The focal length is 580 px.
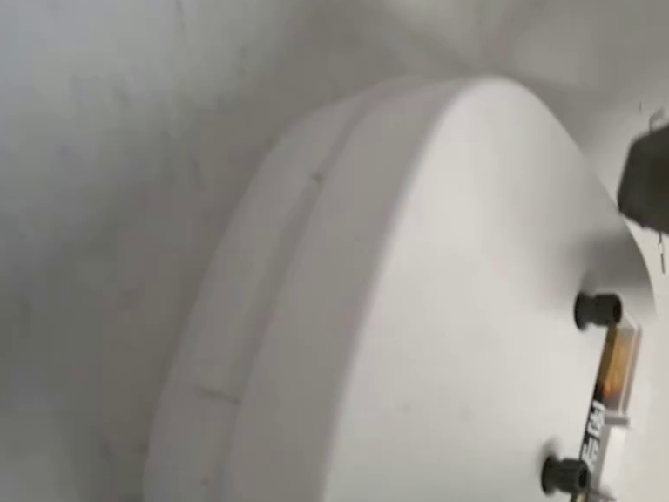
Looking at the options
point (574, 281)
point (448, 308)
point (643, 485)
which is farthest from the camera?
point (643, 485)

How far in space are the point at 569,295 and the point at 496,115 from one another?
0.035 m

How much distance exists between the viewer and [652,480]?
221mm

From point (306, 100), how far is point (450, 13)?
0.157ft

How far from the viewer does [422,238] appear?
0.079 m

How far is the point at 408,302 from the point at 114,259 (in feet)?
0.128

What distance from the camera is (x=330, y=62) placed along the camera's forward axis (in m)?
0.111

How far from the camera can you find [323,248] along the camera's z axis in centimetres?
8.0

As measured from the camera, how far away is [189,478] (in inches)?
3.28

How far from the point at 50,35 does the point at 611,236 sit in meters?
0.094

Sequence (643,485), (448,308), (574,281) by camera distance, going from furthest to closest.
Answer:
(643,485), (574,281), (448,308)

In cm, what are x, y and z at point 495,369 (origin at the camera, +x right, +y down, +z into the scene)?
(2.5, 1.7, 8.7)

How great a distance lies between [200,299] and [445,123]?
4.3cm

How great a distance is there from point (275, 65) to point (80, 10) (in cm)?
2.7

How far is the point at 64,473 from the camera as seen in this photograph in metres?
0.084

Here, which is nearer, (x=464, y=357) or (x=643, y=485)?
(x=464, y=357)

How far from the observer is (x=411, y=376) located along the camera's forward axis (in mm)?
76

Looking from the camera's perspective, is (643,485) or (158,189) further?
(643,485)

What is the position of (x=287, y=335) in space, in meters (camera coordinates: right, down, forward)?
(-0.005, 0.011, 0.078)

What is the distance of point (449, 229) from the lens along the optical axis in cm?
8.1

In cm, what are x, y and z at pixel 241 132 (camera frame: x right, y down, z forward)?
(-1.2, -1.6, 9.9)

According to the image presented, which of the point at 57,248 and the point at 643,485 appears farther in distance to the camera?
the point at 643,485

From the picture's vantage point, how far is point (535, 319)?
0.095 meters
